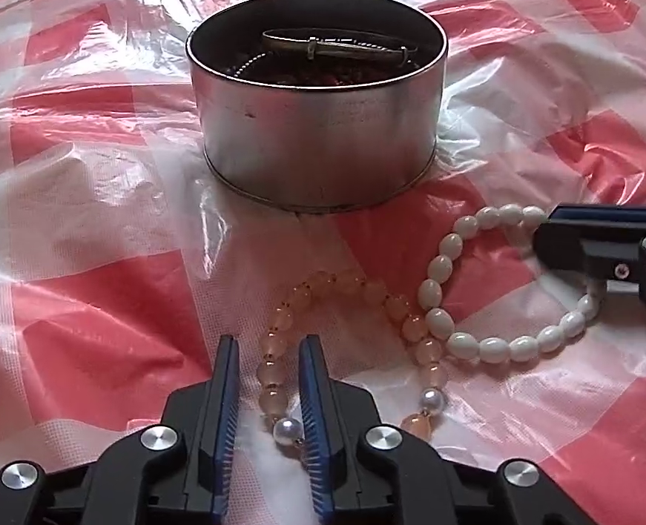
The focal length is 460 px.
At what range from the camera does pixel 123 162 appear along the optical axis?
0.15 metres

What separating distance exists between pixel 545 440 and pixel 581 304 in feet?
0.17

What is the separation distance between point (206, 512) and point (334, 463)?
25mm

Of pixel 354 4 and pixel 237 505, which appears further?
pixel 354 4

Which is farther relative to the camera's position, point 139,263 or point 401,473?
point 139,263

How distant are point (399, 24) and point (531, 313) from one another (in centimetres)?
13.1

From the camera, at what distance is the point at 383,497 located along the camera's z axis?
0.07 meters

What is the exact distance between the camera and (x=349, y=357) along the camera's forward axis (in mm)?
130

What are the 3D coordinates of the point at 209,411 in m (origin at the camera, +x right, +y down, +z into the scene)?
(-0.023, 0.032, 0.091)

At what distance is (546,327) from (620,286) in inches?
1.54

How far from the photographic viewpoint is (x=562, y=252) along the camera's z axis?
143mm

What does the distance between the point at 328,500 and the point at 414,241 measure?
0.325ft

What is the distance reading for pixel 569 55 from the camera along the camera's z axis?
20.5cm

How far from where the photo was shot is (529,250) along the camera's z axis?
0.15 m

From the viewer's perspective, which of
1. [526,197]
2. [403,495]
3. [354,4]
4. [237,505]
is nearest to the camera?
[403,495]

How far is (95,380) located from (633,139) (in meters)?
0.25

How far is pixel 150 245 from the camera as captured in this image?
134 millimetres

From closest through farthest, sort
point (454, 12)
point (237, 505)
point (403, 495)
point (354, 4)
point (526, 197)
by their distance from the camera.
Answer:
point (403, 495) → point (237, 505) → point (526, 197) → point (354, 4) → point (454, 12)

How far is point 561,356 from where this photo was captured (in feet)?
0.42

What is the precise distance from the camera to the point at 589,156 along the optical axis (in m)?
0.18

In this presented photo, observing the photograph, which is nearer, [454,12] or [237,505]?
[237,505]

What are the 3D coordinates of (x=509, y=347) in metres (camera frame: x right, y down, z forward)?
(0.058, 0.026, 0.131)

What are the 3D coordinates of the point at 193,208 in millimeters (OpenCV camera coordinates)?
(-43, -18, 146)
